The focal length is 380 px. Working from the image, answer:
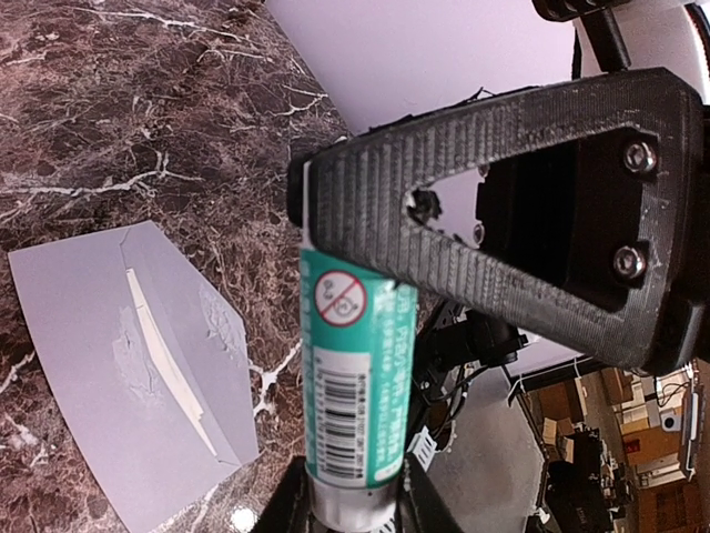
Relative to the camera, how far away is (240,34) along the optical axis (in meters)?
0.509

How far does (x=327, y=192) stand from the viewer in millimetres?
61

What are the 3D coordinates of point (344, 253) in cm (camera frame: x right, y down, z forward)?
(0.0, -0.2, 6.4)

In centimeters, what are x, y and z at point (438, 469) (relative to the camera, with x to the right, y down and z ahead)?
(12.7, 27.3, 45.9)

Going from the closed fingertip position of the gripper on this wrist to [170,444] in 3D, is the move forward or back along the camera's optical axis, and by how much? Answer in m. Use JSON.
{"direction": "forward", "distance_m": 0.147}

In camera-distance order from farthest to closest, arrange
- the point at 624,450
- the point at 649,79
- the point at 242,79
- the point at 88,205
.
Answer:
the point at 624,450 > the point at 242,79 > the point at 88,205 > the point at 649,79

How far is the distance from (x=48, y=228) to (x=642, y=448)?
216.49 inches

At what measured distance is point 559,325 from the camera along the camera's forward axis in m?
0.065

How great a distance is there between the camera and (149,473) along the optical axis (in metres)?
0.219

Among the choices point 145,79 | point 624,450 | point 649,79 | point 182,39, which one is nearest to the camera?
point 649,79

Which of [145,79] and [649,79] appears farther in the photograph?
[145,79]

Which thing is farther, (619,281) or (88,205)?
(88,205)

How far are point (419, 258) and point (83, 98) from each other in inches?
14.80

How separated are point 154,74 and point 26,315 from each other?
29.7 cm

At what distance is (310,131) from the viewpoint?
1.786 ft

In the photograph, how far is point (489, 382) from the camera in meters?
0.673

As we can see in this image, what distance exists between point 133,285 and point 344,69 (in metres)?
0.597

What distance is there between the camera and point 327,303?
0.069 metres

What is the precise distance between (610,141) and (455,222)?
25.80 inches

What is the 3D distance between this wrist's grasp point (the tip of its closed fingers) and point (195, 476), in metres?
0.216

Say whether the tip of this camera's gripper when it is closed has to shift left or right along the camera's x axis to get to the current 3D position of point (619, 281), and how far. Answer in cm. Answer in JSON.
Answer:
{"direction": "right", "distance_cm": 5.5}

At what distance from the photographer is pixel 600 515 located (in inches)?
94.91

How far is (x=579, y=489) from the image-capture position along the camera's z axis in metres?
2.446

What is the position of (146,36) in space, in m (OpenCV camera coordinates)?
(-0.243, -0.283, 0.363)

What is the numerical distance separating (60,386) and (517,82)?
2.324 feet

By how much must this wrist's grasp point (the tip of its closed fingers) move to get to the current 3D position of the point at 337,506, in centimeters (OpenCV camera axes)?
(-0.4, 0.1, -1.7)

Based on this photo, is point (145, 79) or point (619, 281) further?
point (145, 79)
